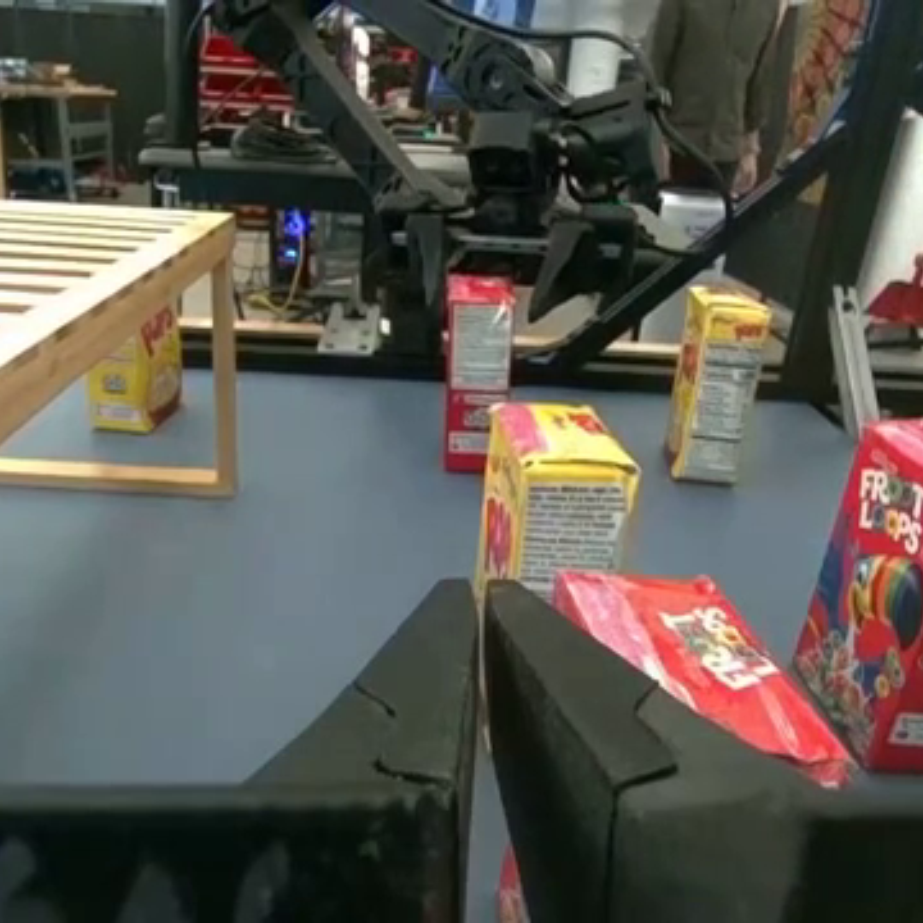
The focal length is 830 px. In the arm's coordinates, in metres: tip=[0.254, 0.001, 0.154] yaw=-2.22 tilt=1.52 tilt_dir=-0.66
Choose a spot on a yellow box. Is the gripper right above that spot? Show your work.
Yellow box: at (560, 501)
Spot straight below the gripper: below the image
Gap right in the image ≈ 0.046 m
Gap up in the image ≈ 0.161 m
Image right, in the arm's axes = (cos(yaw), sin(yaw)) = (cos(-2.22), sin(-2.22)) = (-0.605, -0.797)
Image up, in the arm's axes = (-sin(yaw), cos(yaw)) = (0.797, -0.605)
Move = gap right × image right + gap up × image up = 0.046 × (-0.605, -0.797) + 0.161 × (0.797, -0.605) = (0.100, -0.134) m
New position = tip + move = (0.254, 0.001) + (0.100, -0.134) = (0.354, -0.133) m
Distance to move = √(0.100² + (-0.134)²) = 0.167 m
Lined up (within 0.02 m)? 0.167 ≥ 0.02, so no
